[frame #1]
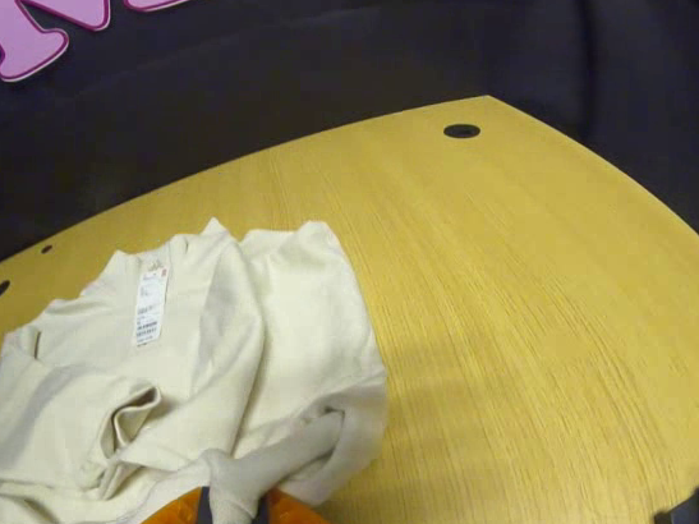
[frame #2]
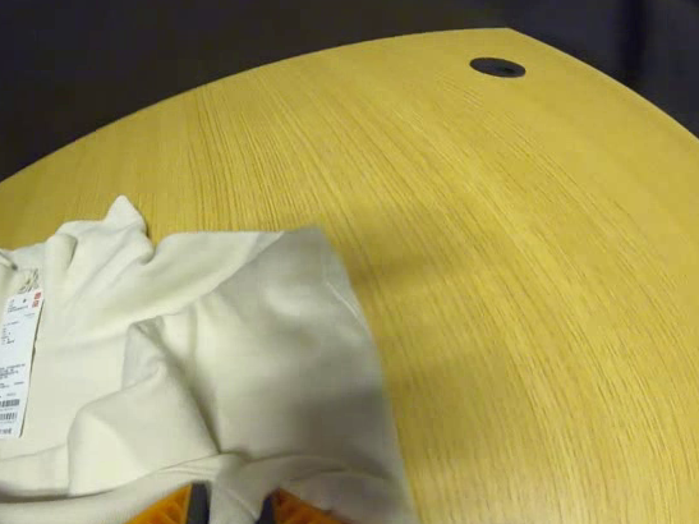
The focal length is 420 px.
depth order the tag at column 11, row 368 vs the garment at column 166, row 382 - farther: tag
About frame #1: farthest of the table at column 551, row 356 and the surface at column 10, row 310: surface at column 10, row 310
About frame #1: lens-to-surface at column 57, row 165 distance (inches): 21.4
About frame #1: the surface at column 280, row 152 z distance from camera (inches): 25.9
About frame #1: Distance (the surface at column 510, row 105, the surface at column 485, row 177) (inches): 13.8
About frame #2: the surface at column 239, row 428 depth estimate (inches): 5.8
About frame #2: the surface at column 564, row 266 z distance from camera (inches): 7.4
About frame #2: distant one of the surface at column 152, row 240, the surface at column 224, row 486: surface at column 152, row 240
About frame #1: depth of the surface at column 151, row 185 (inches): 25.7
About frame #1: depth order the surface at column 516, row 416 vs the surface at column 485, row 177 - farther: surface at column 485, row 177
